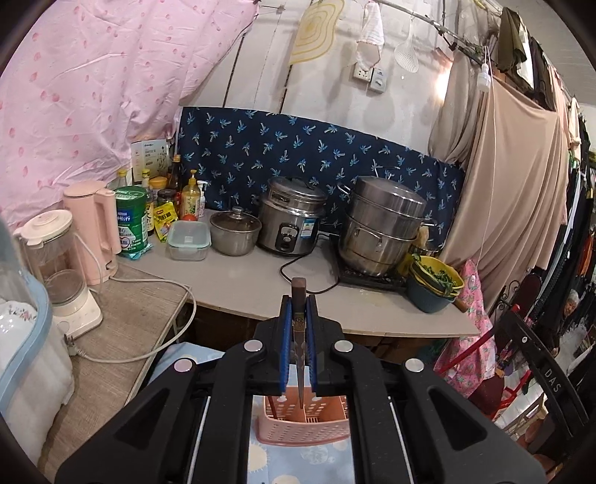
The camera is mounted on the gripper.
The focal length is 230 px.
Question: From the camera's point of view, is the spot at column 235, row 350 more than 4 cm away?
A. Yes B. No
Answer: A

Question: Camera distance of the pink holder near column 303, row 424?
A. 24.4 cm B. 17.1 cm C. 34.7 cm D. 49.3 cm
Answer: A

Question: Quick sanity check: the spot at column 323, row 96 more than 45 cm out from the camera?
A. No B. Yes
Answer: B

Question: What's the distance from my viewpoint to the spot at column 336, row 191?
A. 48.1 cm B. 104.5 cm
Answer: B

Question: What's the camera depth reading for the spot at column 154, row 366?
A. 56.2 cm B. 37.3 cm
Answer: B

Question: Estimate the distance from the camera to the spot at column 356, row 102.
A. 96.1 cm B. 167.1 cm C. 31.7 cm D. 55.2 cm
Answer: A

